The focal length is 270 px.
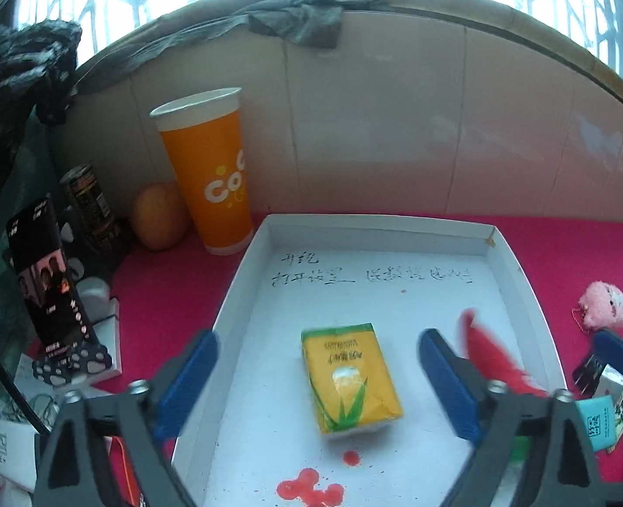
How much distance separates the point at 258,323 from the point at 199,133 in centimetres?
16.7

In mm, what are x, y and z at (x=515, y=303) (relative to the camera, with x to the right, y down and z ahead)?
(188, 46, 194)

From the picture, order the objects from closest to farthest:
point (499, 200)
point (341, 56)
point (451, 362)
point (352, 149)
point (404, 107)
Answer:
point (451, 362) < point (341, 56) < point (404, 107) < point (352, 149) < point (499, 200)

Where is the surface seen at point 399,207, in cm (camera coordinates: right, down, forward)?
(11.3, -6.0, 33.2)

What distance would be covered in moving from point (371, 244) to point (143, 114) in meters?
0.32

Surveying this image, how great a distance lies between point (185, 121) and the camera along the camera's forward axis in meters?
0.18

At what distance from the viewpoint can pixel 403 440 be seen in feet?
0.46

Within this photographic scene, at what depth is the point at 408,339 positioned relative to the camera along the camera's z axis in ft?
0.65

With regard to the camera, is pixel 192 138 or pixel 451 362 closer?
pixel 451 362

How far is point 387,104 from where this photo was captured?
0.25 m

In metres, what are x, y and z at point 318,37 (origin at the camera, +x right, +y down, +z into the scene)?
(0.005, -0.201, 0.191)

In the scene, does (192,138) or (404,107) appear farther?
(404,107)

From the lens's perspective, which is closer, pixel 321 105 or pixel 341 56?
pixel 341 56

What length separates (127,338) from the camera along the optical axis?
8.25 inches

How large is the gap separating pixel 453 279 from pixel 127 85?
0.44m

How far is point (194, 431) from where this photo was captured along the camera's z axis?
12.7 centimetres

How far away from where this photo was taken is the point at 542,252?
257mm

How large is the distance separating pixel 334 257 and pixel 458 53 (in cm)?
26.9

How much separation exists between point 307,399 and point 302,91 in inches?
11.13

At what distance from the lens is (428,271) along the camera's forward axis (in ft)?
0.82

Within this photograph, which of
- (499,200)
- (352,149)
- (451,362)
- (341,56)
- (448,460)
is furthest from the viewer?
(499,200)

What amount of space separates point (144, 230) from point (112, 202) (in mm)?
153

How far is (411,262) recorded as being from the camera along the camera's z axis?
26.2cm
